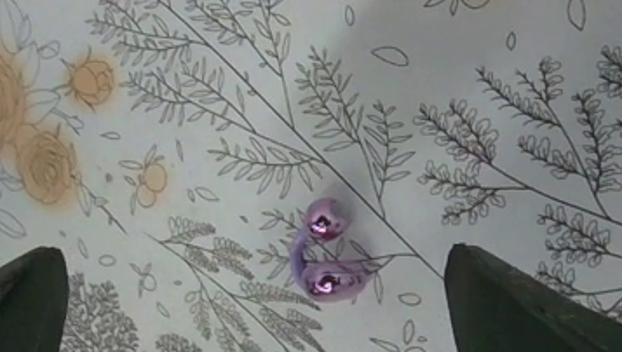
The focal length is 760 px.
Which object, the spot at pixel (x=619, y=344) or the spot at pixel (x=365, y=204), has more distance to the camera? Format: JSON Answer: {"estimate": "spot at pixel (x=365, y=204)"}
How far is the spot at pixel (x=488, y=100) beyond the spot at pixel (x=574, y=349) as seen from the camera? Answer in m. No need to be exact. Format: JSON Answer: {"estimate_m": 0.12}
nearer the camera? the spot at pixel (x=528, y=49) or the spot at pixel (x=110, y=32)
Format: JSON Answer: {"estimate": "spot at pixel (x=528, y=49)"}
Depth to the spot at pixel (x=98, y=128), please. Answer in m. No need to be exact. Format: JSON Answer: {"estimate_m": 0.27}
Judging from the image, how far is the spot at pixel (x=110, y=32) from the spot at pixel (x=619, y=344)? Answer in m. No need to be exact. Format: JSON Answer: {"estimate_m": 0.22}
